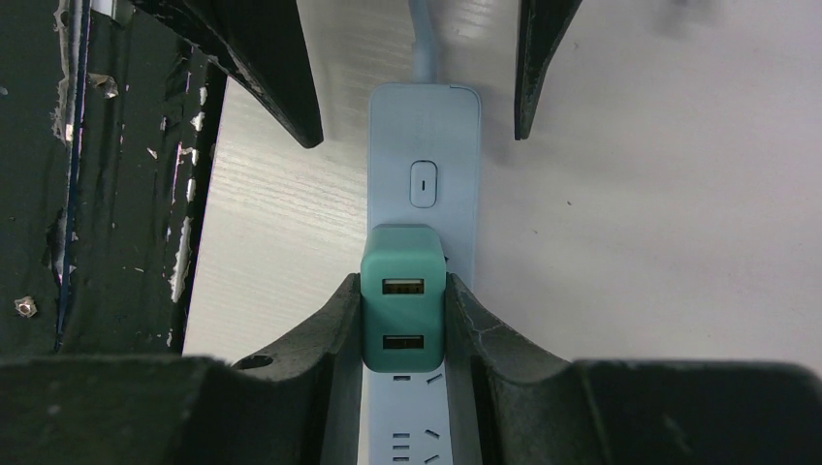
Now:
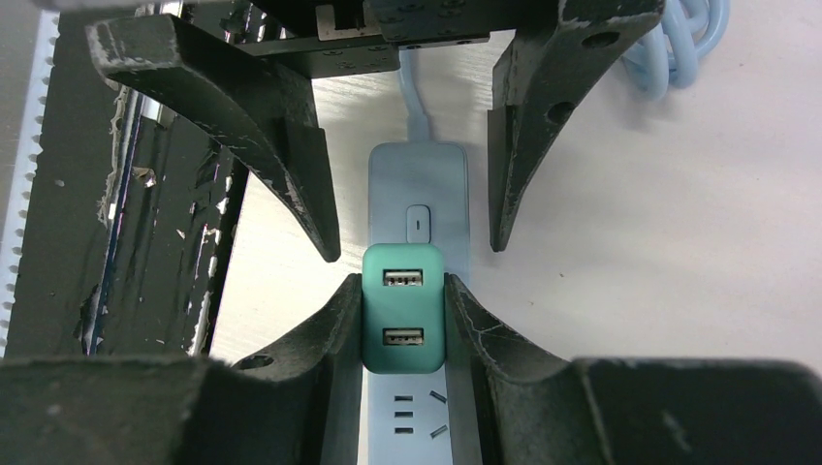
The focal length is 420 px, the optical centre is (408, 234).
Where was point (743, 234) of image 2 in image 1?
[764, 162]
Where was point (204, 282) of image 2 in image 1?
[182, 207]
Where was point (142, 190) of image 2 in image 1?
[103, 101]
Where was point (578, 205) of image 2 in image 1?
[593, 127]
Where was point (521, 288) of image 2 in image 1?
[526, 216]
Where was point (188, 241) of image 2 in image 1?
[161, 162]
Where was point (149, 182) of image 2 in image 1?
[110, 92]
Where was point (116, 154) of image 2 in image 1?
[66, 57]
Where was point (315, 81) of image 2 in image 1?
out of view
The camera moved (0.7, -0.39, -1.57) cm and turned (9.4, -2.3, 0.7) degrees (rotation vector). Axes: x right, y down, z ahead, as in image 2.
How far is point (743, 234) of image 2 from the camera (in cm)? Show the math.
In image 1: (764, 162)
Lens distortion: small
With the camera's turn undone = (764, 162) rotated by (-9.4, 2.3, -0.7) degrees = (788, 226)
Parallax in x = 788 − 743 = 45 px
Pixels from centre = 788 − 408 = 380 px
Depth = (focal length × move right − pixels from centre × move ahead) ÷ parallax = (420 × 0.7 − 380 × (-1.57)) ÷ 45 = (294 − (-596.6)) ÷ 45 = 890.6 ÷ 45 = 19.8 cm
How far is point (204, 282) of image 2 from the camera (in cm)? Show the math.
In image 1: (182, 207)
Lens distortion: small
With the camera's turn undone = (182, 207) rotated by (-9.4, 2.3, -0.7) degrees = (203, 279)
Parallax in y = 279 − 282 = -3 px, too small to triangulate
Depth by eye ≈ 22.9 cm
